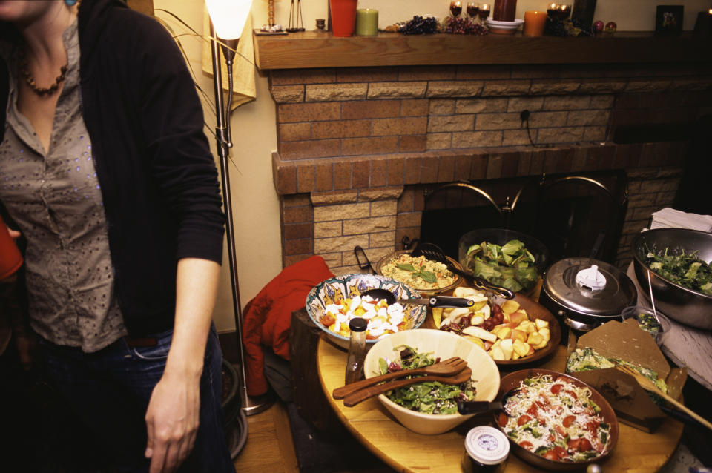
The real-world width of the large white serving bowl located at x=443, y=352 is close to 0.29 metres.
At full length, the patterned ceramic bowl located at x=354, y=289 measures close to 0.31 metres.
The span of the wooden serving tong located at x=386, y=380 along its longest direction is 0.28 metres.
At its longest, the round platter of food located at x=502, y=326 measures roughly 0.31 metres.
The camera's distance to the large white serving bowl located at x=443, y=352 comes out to 1.34 metres.
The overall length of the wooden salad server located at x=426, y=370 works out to 0.28 metres.
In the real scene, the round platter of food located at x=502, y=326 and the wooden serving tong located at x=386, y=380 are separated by 0.35 metres, point to point.
